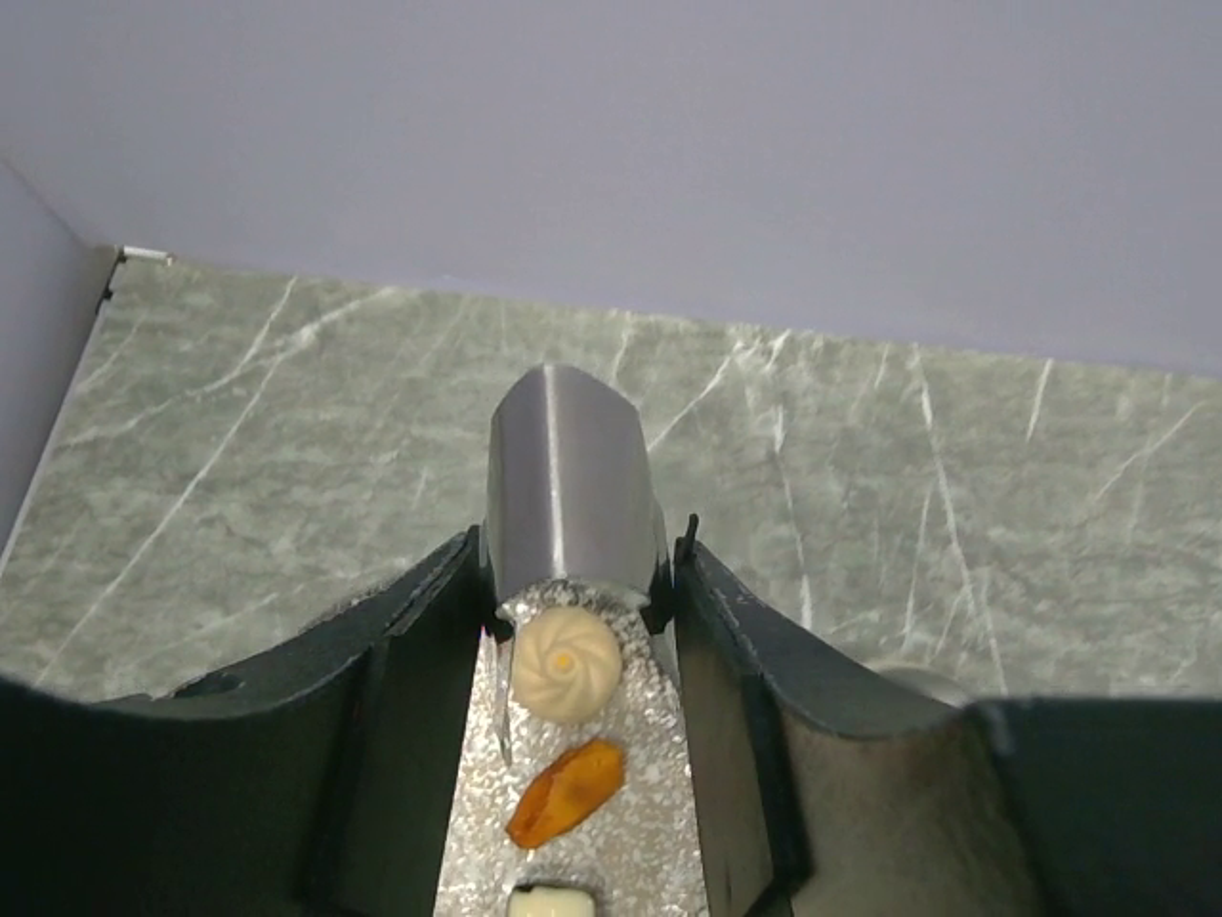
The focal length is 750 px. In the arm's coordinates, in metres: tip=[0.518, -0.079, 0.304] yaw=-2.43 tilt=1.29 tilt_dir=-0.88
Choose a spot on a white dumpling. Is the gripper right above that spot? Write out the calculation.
White dumpling: pixel (566, 654)
Spot straight below the gripper: (578, 552)
Error right in the image: about -0.002 m
Error up in the image: about 0.016 m, ignoring height (the point only appears below the landing spot because of the viewpoint)
Image right, in the arm's axes = (cos(yaw), sin(yaw)) = (cos(-2.43), sin(-2.43)) = (-0.757, -0.653)
Image up, in the arm's axes = (-sin(yaw), cos(yaw)) = (0.653, -0.757)
Move = error right * image right + error up * image up = -0.002 * (-0.757, -0.653) + 0.016 * (0.653, -0.757) = (0.012, -0.011) m
Goal = tip + move = (0.518, -0.079) + (0.012, -0.011) = (0.530, -0.090) m
Length of the move = sqrt(0.012^2 + (-0.011)^2) = 0.016 m
Lined up (within 0.02 m)? 0.016 < 0.02, so yes
